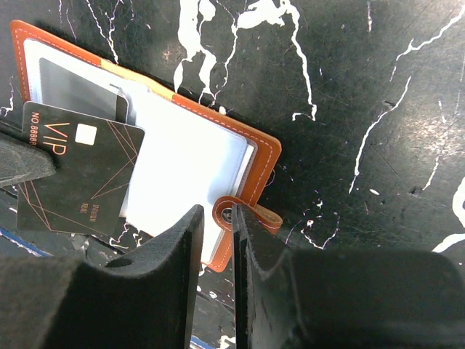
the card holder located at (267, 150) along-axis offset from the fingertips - 1.2 centimeters
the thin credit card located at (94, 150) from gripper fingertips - 7.2 centimeters
